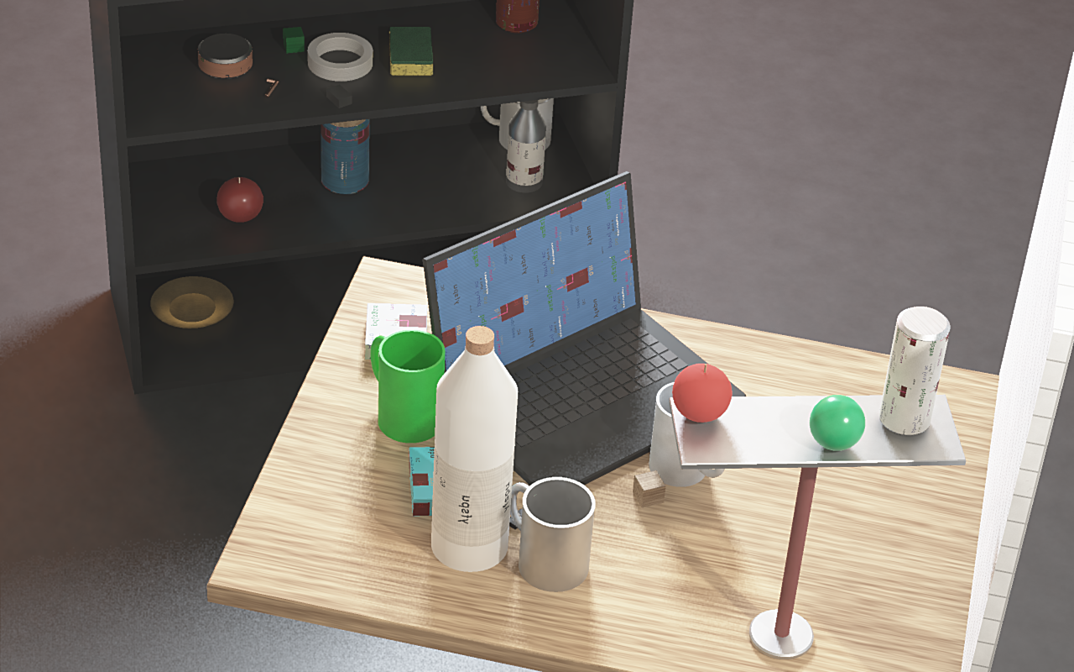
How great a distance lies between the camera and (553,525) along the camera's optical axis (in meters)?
2.661

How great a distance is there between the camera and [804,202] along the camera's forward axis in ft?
14.828

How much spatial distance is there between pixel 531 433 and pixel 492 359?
1.099ft

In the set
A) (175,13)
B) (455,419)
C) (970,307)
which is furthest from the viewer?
(970,307)

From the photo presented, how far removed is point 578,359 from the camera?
301.5 centimetres

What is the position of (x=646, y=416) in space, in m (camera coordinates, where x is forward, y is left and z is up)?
(2.943, -0.133, -0.097)

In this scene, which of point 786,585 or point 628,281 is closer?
point 786,585

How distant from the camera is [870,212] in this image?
14.785 feet

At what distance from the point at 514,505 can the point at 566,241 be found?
386mm

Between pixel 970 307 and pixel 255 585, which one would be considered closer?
pixel 255 585

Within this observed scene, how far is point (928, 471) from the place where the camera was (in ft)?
9.550

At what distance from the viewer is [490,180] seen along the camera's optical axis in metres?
4.072

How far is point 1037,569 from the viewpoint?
12.479ft

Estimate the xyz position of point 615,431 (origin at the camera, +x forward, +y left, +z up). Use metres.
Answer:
(2.918, -0.094, -0.115)

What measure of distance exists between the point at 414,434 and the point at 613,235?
0.369 meters

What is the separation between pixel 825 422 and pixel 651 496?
0.436 metres

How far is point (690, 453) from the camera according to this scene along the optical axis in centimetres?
245.2

